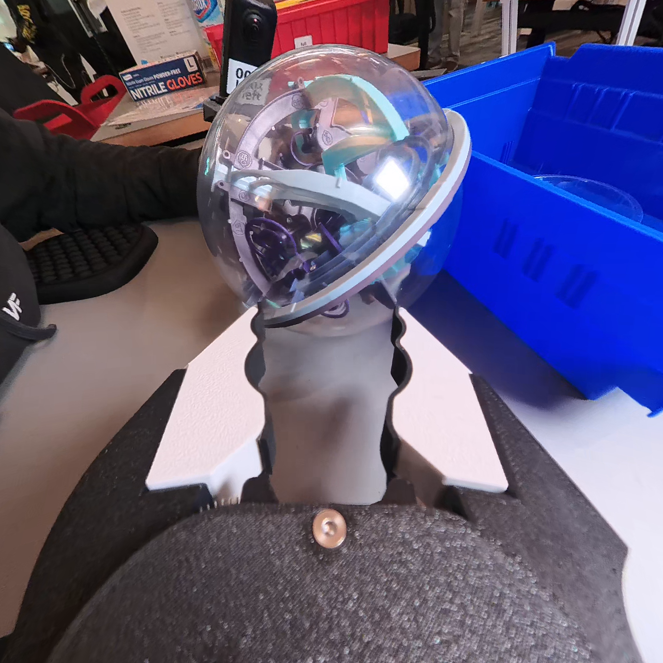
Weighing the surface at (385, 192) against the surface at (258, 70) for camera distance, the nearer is the surface at (385, 192).
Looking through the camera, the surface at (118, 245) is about 13.1 inches away.
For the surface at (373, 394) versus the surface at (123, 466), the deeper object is the surface at (373, 394).
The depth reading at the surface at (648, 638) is 4.2 inches.
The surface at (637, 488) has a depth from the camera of 5.3 inches.
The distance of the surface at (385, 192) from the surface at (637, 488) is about 7.2 inches.
